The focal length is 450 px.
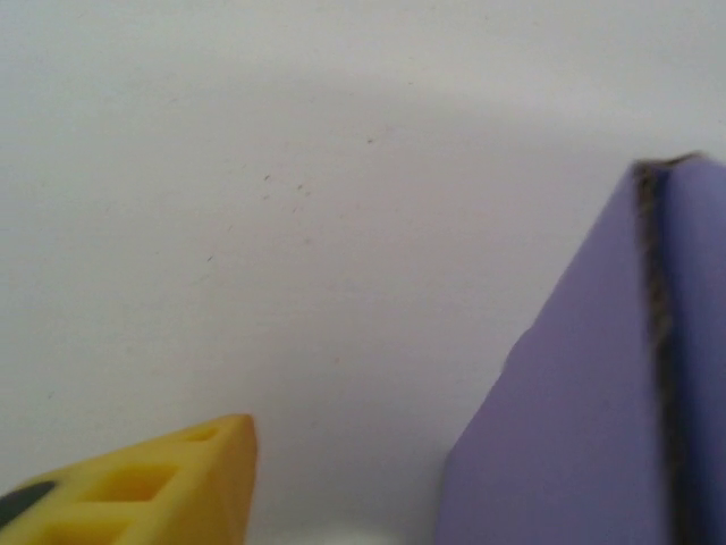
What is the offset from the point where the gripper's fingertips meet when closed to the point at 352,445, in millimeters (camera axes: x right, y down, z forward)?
(-4, 11, 24)

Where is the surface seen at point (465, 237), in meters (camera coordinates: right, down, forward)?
(0.033, -0.011, 0.138)

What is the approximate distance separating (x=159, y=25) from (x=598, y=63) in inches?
6.11

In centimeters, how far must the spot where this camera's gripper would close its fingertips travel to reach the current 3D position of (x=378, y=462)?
2.9

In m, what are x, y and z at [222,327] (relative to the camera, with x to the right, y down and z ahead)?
(-0.036, 0.015, 0.117)

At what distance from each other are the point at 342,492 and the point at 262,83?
119 mm

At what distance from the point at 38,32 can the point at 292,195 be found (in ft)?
0.280

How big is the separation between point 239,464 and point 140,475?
0.018m

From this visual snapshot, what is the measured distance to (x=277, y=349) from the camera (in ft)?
0.390

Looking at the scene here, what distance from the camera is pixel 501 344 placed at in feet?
0.433

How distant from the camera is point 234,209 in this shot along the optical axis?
12.5 cm

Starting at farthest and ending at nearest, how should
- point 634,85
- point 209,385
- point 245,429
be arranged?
point 634,85, point 209,385, point 245,429

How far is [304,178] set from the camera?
0.132 metres

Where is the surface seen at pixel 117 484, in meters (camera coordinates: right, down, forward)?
(-0.038, 0.034, 0.070)

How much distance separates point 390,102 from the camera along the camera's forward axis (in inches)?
5.68

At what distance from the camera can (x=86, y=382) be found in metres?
0.108

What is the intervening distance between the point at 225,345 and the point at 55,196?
0.196 feet

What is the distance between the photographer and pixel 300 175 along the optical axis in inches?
5.20

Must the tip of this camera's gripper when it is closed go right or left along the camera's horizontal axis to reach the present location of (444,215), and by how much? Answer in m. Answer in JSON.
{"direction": "right", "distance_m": 0.025}

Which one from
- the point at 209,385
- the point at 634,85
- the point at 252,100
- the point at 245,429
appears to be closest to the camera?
the point at 245,429

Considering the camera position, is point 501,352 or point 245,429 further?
point 501,352

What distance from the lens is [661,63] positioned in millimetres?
174

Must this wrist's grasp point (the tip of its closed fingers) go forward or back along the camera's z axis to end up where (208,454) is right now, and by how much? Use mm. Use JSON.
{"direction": "back", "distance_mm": 21}

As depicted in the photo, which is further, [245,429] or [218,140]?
[218,140]

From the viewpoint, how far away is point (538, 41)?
163mm

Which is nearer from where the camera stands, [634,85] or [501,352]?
[501,352]

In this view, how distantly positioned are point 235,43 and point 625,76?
14.4 cm
